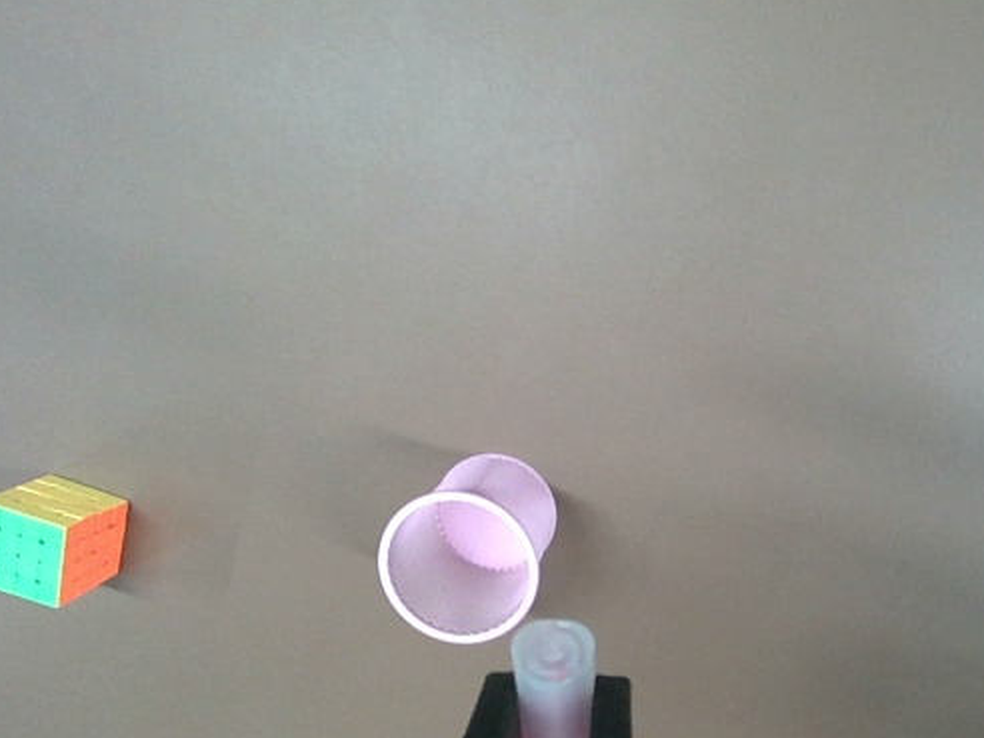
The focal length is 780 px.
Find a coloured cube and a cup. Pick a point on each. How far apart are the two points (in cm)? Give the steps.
Coloured cube: at (53, 543), depth ≈ 49.1 cm
Cup: at (465, 555), depth ≈ 52.3 cm
Difference in the image plane ≈ 25.9 cm
Depth difference = 52.3 − 49.1 = 3.2 cm
Straight-line distance = √(difference in the image plane² + depth difference²) = √(25.9² + 3.2²) = 26.1 cm
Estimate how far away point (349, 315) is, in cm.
49.6
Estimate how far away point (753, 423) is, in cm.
49.0
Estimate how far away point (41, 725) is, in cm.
59.9
